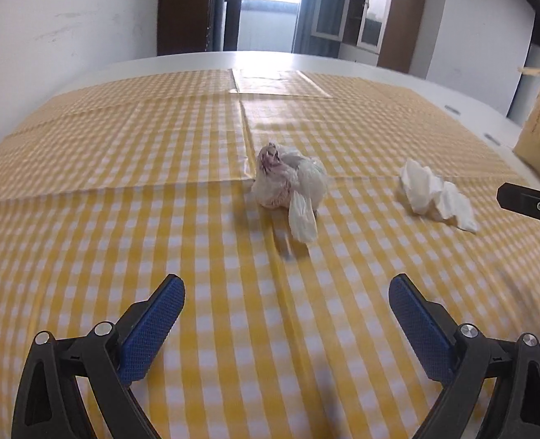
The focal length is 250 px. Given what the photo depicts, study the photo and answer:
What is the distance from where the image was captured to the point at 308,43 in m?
2.64

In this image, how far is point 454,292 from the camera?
0.17 meters

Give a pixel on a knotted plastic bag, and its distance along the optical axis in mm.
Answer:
(289, 190), 195 mm

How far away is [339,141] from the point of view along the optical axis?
32.9cm

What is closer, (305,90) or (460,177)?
(460,177)

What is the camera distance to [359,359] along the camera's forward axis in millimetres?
132

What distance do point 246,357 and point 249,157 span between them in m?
0.21

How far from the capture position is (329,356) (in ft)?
0.44

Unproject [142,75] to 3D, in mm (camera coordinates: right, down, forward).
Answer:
(-367, -397, 562)

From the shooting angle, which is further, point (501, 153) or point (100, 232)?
point (501, 153)

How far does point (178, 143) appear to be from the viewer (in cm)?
29.1

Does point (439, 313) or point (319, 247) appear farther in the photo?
point (319, 247)

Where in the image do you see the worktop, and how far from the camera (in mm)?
(182, 62), 673 mm

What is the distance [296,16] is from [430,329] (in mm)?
3797

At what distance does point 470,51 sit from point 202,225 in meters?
2.97

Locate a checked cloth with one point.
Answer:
(117,183)

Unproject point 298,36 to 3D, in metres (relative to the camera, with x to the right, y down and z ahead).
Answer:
(0.323, -2.329, 2.614)

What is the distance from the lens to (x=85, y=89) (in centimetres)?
49.4

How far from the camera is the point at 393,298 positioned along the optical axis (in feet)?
0.34

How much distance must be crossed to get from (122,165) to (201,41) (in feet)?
7.14
